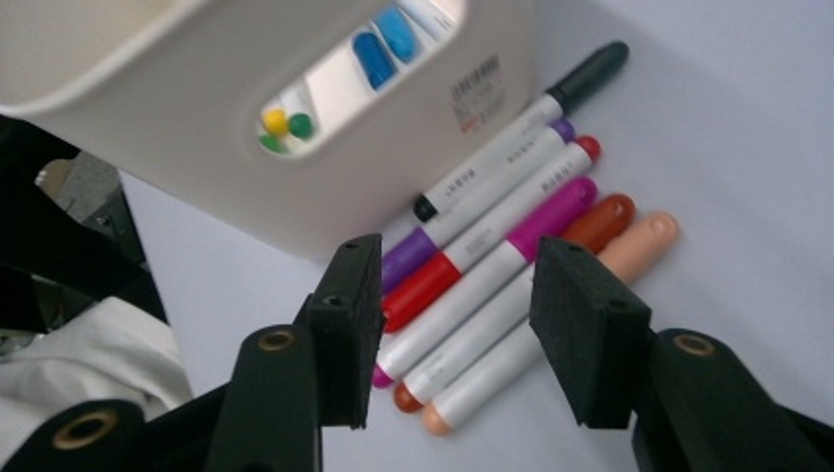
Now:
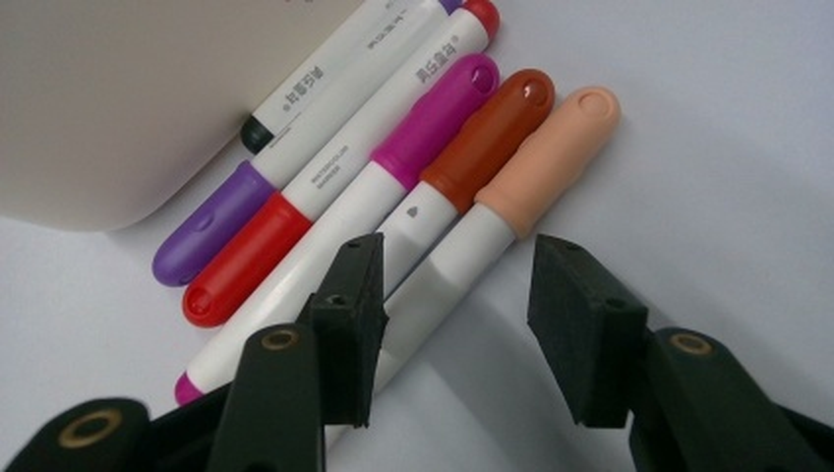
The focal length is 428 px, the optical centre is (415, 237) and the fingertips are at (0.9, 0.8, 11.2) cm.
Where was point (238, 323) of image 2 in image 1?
[406, 335]
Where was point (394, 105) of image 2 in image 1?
[524, 204]
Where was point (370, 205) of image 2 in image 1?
[503, 270]
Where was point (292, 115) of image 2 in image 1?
[451, 199]
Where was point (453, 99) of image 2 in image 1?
[565, 206]
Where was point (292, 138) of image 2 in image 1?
[451, 216]
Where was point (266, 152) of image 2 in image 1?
[433, 223]
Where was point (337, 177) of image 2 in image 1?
[482, 248]
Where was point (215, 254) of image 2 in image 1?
[395, 286]
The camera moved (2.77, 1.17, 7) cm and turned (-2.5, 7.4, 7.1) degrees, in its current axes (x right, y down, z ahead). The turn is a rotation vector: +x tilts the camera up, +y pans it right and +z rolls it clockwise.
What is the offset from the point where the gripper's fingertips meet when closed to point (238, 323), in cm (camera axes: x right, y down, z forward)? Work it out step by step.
In image 1: (406, 335)
Lens distortion: small
With the camera's turn undone = (406, 335) rotated by (2.5, -7.4, -7.1) degrees = (362, 320)
Disparity in x = 362 - 238 = 124 px
Pixels from centre = 362 - 415 = -53 px
Depth = (focal length · move right - pixels from centre · move ahead) / disparity = (428 · 2.77 - (-53) · 7) / 124 = (1185.56 - (-371)) / 124 = 1556.56 / 124 = 12.6 cm
Right of the camera = (x - centre x) · depth / focal length = (238 - 415) · 12.6 / 428 = -5.2 cm
Down from the camera = (y - centre y) · depth / focal length = (323 - 237) · 12.6 / 428 = 2.5 cm
From the fingertips = (right, down, depth) - fingertips = (-5.2, 2.5, 12.6) - (0.9, 0.8, 11.2) = (-6.1, 1.7, 1.4) cm
Would the fingertips close on that exact spot? no
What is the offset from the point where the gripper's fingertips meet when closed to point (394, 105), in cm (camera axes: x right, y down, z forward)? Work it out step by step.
In image 1: (524, 204)
Lens distortion: small
With the camera's turn undone = (524, 204) rotated by (2.5, -7.4, -7.1) degrees = (461, 177)
Disparity in y = 177 - 105 = 72 px
Pixels from centre = 177 - 237 = -60 px
Depth = (focal length · move down - pixels from centre · move ahead) / disparity = (428 · 1.17 - (-60) · 7) / 72 = (500.76 - (-420)) / 72 = 920.76 / 72 = 12.8 cm
Right of the camera = (x - centre x) · depth / focal length = (394 - 415) · 12.8 / 428 = -0.6 cm
Down from the camera = (y - centre y) · depth / focal length = (105 - 237) · 12.8 / 428 = -3.9 cm
From the fingertips = (right, down, depth) - fingertips = (-0.6, -3.9, 12.8) - (0.9, 0.8, 11.2) = (-1.5, -4.7, 1.6) cm
Would the fingertips close on that exact spot? no
